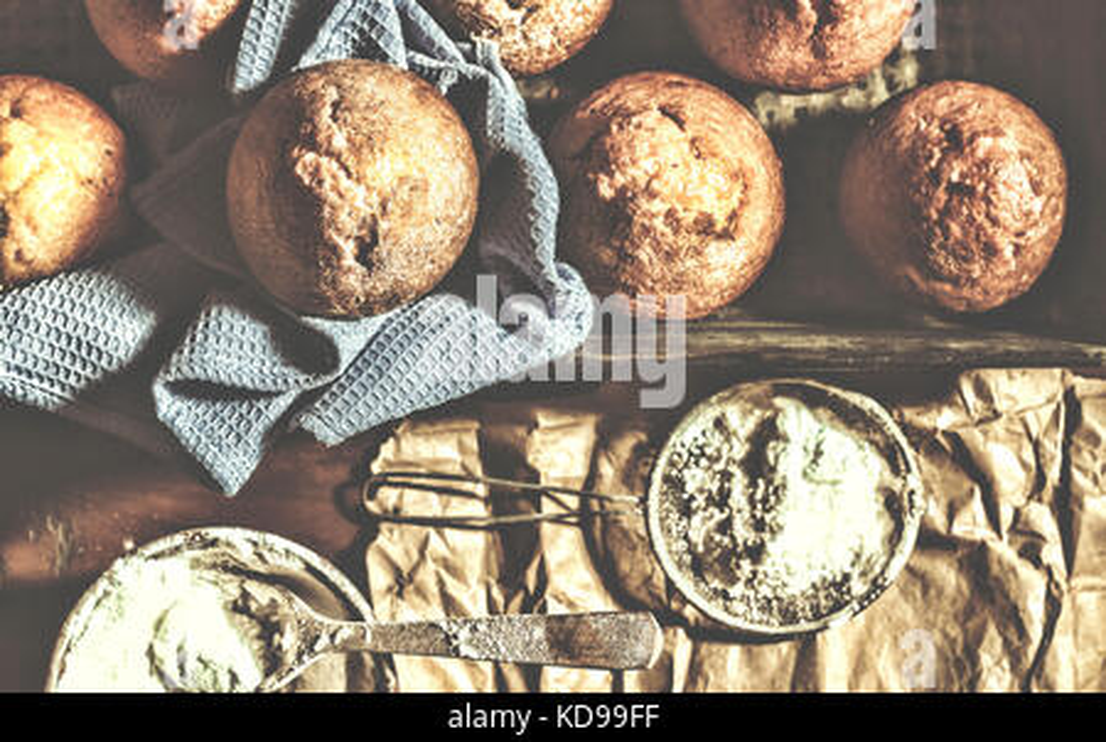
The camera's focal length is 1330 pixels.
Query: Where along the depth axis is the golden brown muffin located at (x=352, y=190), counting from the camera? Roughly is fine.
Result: 361 mm.
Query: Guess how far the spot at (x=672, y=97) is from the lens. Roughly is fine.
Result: 398 mm.
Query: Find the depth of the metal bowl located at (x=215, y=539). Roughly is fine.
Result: 425 mm.
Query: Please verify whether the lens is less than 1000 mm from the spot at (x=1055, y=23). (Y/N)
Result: Y.
